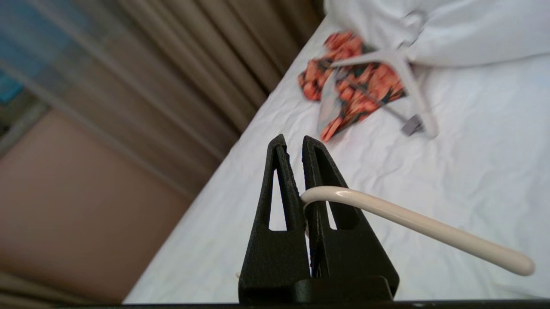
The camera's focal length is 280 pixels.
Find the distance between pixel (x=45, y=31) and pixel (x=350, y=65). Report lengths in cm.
Just about 127.8 centimeters.
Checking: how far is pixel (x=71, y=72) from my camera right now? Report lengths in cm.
Looks like 123.6 centimeters.
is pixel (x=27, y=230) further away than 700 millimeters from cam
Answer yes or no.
Yes
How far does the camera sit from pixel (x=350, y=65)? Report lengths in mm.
Pixel (x=350, y=65) sits about 853 millimeters away.
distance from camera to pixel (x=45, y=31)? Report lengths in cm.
116.3 centimeters, roughly.
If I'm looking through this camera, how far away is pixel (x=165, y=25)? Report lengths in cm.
I'd say 129.8 centimeters.
